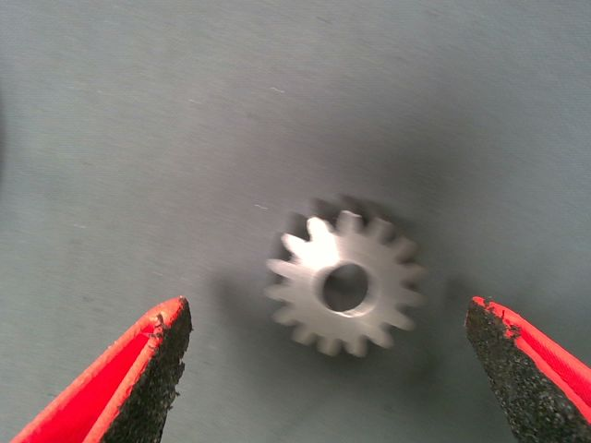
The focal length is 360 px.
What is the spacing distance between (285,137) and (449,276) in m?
0.07

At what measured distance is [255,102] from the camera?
0.11m

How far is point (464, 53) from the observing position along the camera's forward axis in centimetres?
10.1

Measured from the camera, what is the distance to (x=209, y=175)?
0.372ft

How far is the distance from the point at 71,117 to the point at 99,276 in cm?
5.3

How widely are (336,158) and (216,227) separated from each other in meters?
0.04

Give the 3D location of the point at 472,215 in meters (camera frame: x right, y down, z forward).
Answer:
(0.055, -0.004, 0.113)

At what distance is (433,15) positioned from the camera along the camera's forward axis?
0.325ft

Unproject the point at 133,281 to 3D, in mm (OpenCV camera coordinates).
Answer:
(-57, 18, 123)

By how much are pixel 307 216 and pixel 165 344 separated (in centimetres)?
5.8

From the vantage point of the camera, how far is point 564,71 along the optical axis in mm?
101

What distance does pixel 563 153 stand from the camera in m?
0.11

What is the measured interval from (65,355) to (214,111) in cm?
10.7

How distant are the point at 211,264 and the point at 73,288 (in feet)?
0.17

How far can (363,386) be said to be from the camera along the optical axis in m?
0.13

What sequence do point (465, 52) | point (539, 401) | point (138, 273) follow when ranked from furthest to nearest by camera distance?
point (138, 273), point (465, 52), point (539, 401)

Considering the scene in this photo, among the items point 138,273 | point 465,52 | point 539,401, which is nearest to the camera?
point 539,401

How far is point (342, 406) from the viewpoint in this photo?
0.440 ft

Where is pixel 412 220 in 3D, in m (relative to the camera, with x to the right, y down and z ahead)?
(0.037, -0.003, 0.114)

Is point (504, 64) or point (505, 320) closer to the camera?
point (505, 320)

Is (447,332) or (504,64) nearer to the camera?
(504,64)

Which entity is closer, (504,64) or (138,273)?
(504,64)

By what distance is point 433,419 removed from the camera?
134 mm
